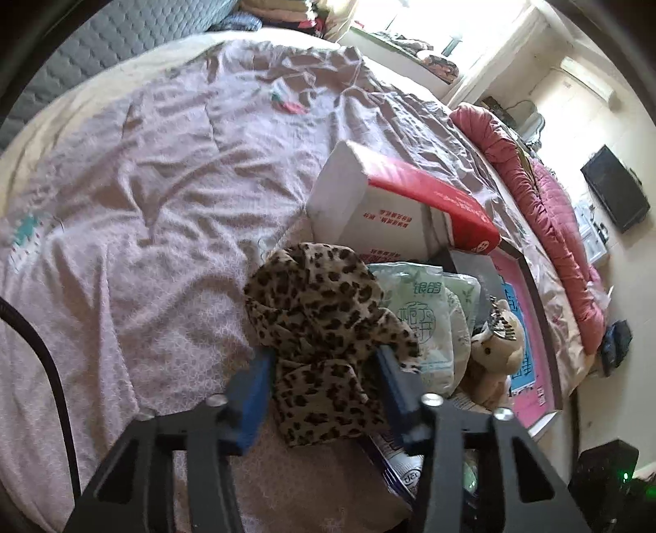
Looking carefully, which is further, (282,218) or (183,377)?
(282,218)

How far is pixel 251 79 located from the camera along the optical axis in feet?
1.02

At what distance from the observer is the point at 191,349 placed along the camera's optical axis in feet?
0.40

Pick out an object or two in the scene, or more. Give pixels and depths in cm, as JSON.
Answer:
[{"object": "leopard-print cloth", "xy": [320, 324], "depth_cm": 11.0}]

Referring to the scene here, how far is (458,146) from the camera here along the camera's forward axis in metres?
0.57

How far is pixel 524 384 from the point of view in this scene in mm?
246

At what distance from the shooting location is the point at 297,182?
23.1 centimetres

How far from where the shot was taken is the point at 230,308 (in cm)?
14.2

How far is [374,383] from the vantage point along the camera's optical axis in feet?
0.35

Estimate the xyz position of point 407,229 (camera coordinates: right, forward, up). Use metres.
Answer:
(0.060, 0.175, 0.042)

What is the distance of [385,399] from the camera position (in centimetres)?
9.0

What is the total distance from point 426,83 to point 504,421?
331.8cm

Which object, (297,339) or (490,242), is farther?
(490,242)

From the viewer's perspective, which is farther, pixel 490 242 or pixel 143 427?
pixel 490 242

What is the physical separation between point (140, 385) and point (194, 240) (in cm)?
9.9

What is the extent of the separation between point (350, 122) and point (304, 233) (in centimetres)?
29.0

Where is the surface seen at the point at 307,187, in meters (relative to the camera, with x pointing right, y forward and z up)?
(-0.018, 0.236, 0.099)

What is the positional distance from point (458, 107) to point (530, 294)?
112.3cm
